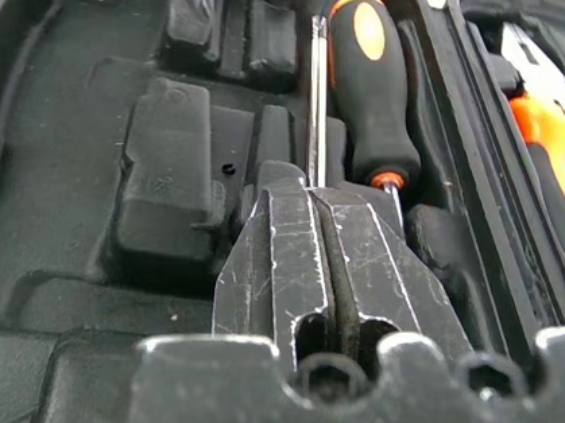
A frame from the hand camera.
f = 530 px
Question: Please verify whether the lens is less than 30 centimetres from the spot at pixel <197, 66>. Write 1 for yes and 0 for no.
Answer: 1

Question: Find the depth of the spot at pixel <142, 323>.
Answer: About 11.3 centimetres.

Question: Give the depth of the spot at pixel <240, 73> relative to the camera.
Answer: About 16.5 centimetres.

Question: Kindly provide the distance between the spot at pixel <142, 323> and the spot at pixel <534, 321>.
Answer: About 8.3 centimetres.

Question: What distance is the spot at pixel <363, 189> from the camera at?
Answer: About 13.2 centimetres.

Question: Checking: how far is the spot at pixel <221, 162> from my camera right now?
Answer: About 13.4 centimetres.

